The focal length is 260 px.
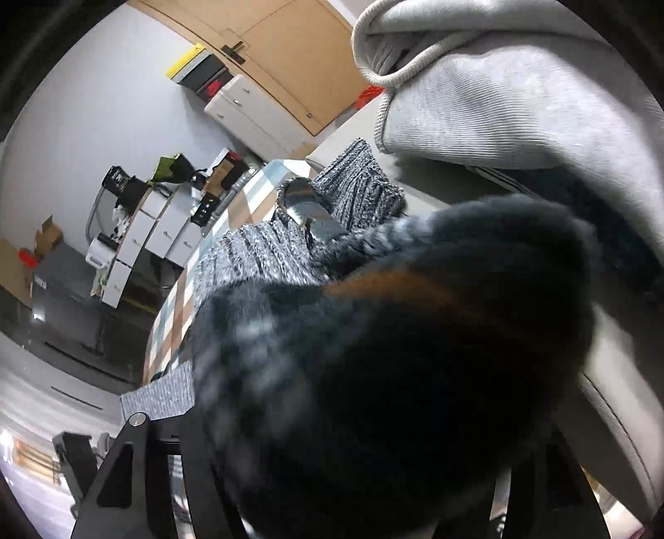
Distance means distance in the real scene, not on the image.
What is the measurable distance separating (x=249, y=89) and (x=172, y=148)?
2.569ft

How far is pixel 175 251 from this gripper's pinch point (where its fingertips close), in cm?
164.4

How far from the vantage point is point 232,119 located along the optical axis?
3.488 ft

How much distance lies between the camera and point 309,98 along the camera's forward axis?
1.50 meters

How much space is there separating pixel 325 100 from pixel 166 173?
125.4cm

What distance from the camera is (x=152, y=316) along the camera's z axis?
1658 millimetres

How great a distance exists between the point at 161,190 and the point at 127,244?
0.41 meters

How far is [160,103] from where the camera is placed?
3.513 ft

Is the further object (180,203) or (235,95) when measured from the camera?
(180,203)

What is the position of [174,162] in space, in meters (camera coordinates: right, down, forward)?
(-0.999, -0.750, 1.179)

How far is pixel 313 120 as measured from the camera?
162.9cm

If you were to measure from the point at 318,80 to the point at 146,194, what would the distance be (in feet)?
4.66

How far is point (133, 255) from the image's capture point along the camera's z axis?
1224 mm

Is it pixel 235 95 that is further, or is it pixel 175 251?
pixel 175 251

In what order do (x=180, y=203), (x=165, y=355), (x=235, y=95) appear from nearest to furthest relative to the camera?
1. (x=165, y=355)
2. (x=235, y=95)
3. (x=180, y=203)

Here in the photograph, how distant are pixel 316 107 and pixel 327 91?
0.537 ft

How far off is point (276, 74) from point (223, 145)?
64.4cm

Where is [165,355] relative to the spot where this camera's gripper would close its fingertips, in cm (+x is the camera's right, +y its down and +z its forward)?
(-37.8, 11.6, 31.5)

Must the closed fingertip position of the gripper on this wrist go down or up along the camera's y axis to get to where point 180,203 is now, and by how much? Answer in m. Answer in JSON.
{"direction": "up", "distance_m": 0.545}

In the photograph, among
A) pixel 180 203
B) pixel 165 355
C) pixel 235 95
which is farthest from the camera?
pixel 180 203

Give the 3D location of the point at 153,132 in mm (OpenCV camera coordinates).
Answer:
(-1297, -1069, 1177)

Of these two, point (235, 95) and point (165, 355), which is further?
point (235, 95)

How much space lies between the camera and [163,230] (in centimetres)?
126.0

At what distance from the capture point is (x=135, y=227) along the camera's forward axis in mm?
1151

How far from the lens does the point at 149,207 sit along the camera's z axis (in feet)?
3.81

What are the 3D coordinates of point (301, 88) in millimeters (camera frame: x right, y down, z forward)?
(-272, -1430, 1427)
